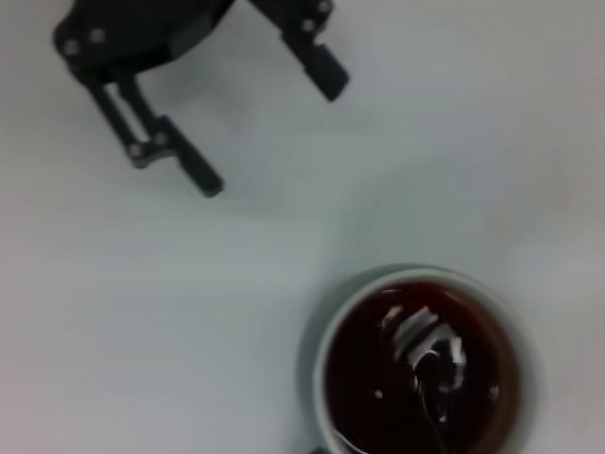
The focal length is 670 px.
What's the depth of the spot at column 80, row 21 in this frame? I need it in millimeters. 217 mm
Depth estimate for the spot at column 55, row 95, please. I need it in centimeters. 33.3 cm
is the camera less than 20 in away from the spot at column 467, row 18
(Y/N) Y
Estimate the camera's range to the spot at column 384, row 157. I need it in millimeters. 329 mm
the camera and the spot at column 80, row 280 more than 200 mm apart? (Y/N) Y
